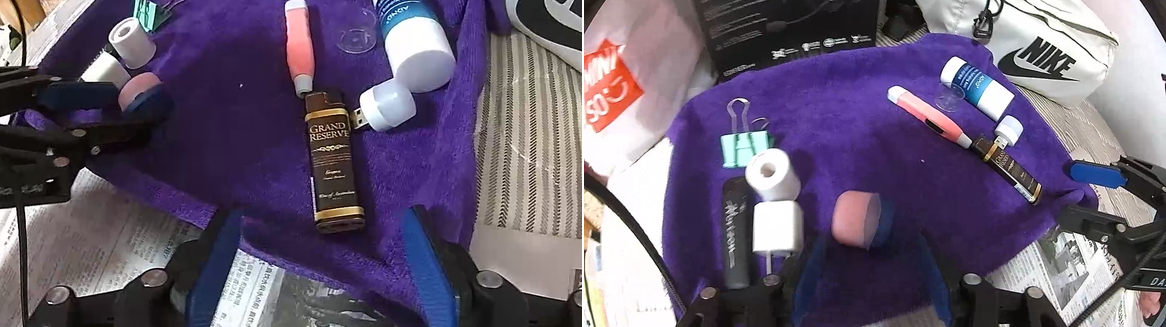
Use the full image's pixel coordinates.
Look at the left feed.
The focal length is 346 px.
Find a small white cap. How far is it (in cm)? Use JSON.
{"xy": [387, 107], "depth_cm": 16.7}
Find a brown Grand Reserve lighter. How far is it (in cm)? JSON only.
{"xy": [331, 163], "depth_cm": 16.7}
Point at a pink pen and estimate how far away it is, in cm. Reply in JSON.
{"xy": [300, 47], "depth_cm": 21.2}
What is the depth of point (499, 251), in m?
0.140
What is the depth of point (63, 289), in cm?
6.1
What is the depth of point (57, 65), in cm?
23.9
